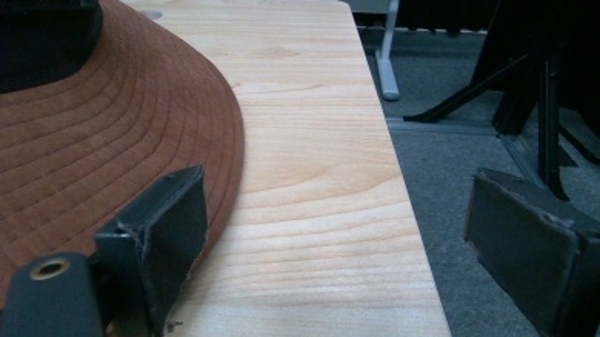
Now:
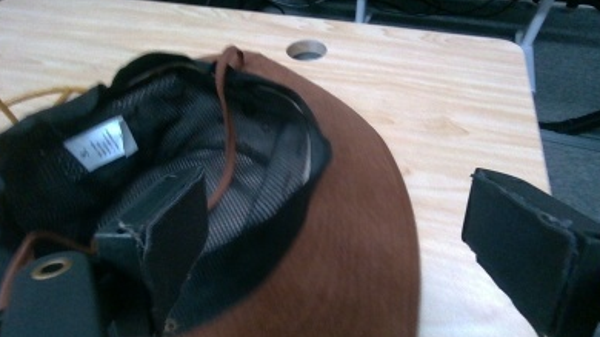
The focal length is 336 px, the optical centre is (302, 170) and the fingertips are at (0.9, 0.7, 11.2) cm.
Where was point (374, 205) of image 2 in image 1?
[192, 103]
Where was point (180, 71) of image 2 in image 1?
out of view
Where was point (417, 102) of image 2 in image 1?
[251, 39]
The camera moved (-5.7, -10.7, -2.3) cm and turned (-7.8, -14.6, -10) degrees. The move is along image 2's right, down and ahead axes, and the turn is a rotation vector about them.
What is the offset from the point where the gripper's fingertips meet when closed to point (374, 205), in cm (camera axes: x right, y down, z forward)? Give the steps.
In image 1: (192, 103)
Lens distortion: small
Without the rotation = (192, 103) rotated by (7.8, 14.6, 10) degrees = (296, 47)
Disparity in y = 47 − 205 = -158 px
Pixels from centre = 47 − 170 = -123 px
Depth = (focal length × move down − pixels from centre × move ahead) / disparity = (336 × (-10.7) − (-123) × (-2.3)) / (-158) = (-3595.2 − 282.9) / (-158) = -3878.1 / (-158) = 24.5 cm
Right of the camera = (x − centre x) × depth / focal length = (374 − 302) × 24.5 / 336 = 5.2 cm
Down from the camera = (y − centre y) × depth / focal length = (205 − 170) × 24.5 / 336 = 2.6 cm
From the fingertips = (right, down, depth) − fingertips = (5.2, 2.6, 24.5) − (0.9, 0.7, 11.2) = (4.3, 1.9, 13.3) cm
Would closing now pinch that exact spot? no
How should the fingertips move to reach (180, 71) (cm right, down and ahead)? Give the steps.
In image 1: out of view, so can't triangulate
Depth ≈ 25.3 cm
Right of the camera = (x − centre x) × depth / focal length = (180 − 302) × 25.3 / 336 = -9.2 cm
Down from the camera = (y − centre y) × depth / focal length = (71 − 170) × 25.3 / 336 = -7.5 cm
From the fingertips = (right, down, depth) − fingertips = (-9.2, -7.5, 25.3) − (0.9, 0.7, 11.2) = (-10.1, -8.2, 14.1) cm
Would closing now pinch that exact spot? no
